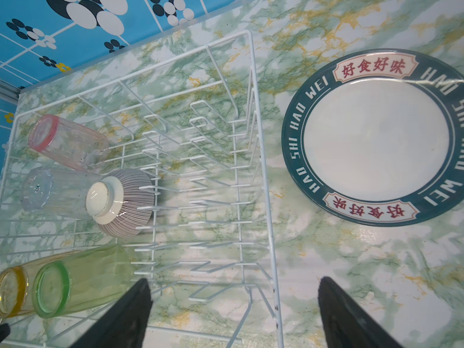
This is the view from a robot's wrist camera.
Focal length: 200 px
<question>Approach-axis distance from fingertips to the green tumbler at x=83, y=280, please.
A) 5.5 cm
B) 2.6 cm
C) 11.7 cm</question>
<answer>C</answer>
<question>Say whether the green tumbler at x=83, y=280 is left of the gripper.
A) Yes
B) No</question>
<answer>A</answer>
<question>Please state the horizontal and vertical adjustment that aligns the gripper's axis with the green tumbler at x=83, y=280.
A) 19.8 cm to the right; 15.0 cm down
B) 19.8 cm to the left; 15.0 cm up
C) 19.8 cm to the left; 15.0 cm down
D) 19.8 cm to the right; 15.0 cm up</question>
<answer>C</answer>
